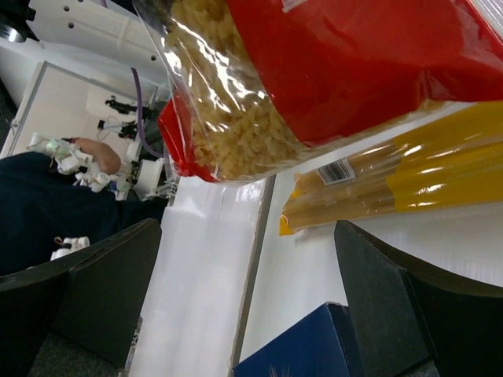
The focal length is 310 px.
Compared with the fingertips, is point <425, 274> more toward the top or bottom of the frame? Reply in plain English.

Point <425, 274> is nearer the bottom of the frame than the fingertips.

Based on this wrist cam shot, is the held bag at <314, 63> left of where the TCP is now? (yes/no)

no

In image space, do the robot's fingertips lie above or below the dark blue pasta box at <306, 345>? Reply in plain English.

The robot's fingertips appear above the dark blue pasta box at <306, 345> in the camera image.

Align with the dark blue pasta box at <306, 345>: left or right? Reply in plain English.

Right, judging by the image.

